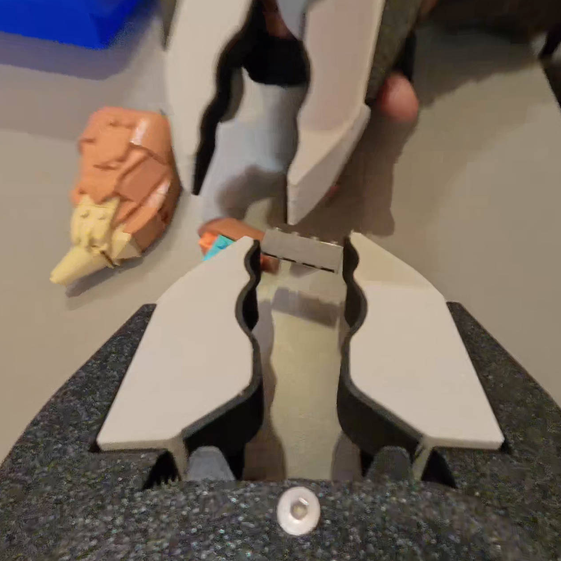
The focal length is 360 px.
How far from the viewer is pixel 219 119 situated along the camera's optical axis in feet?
0.513

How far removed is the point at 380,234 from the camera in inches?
7.63

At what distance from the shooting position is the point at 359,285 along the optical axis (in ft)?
0.325

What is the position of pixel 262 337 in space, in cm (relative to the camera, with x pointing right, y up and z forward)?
(-0.7, -2.6, 17.1)

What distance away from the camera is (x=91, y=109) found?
0.758ft

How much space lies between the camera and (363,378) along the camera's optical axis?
7.3 cm

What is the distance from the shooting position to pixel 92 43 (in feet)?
0.819

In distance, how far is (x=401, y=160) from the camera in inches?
8.44

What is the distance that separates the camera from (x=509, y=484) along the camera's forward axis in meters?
0.056

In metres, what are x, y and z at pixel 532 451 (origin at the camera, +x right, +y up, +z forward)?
(0.043, -0.029, 0.059)

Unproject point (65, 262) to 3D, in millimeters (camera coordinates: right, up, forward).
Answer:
(-97, 9, 170)

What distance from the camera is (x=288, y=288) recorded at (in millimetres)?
181

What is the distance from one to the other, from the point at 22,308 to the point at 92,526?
0.520ft
